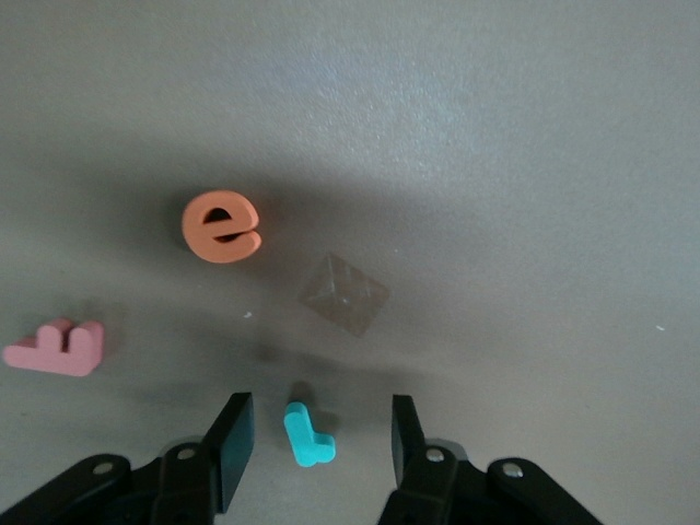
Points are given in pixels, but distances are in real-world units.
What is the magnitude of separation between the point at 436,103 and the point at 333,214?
5.4cm

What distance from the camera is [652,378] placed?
17.7 cm

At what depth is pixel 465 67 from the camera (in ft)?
0.48

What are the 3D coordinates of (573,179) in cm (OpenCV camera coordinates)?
(8.2, -3.1, 15.6)

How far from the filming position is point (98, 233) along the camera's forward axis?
0.15m

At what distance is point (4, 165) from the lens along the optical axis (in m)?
0.15

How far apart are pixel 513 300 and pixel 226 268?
0.366ft

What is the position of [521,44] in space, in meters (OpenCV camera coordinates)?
(0.058, -0.076, 0.145)

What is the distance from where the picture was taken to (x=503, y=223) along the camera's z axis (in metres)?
0.16

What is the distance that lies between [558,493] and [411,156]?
4.34 inches

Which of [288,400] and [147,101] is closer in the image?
[147,101]

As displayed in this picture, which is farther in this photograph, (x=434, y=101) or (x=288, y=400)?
(x=288, y=400)

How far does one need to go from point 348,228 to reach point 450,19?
7.9 cm

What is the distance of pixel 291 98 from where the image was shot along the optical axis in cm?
14.6

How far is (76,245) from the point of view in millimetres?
155

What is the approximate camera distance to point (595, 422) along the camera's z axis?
18.1cm
